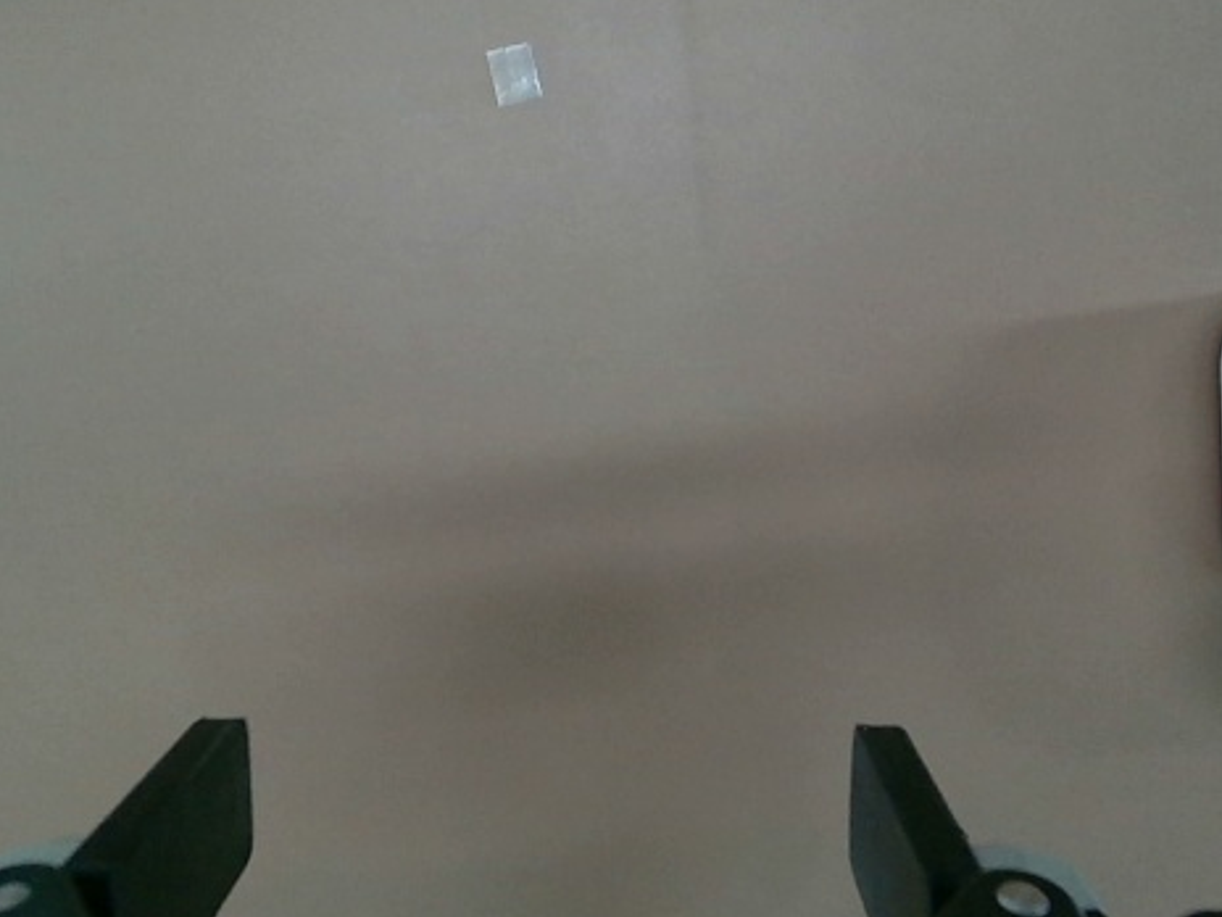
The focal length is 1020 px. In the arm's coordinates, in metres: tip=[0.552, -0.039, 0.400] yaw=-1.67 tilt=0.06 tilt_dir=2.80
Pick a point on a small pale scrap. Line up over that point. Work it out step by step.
Small pale scrap: at (514, 72)
Spot straight below the gripper: (611, 369)
Error right in the picture: about -0.049 m
Error up in the picture: about 0.159 m
Picture right, in the arm's axes = (cos(yaw), sin(yaw)) = (cos(-1.67), sin(-1.67)) = (-0.099, -0.995)
Picture up, in the arm's axes = (-sin(yaw), cos(yaw)) = (0.995, -0.099)
Move = error right * picture right + error up * picture up = -0.049 * (-0.099, -0.995) + 0.159 * (0.995, -0.099) = (0.163, 0.033) m
Target = tip + move = (0.552, -0.039) + (0.163, 0.033) = (0.715, -0.006) m
Length of the move = sqrt(0.163^2 + 0.033^2) = 0.166 m
Lined up to begin with (within 0.02 m)? 0.166 >= 0.02, so no
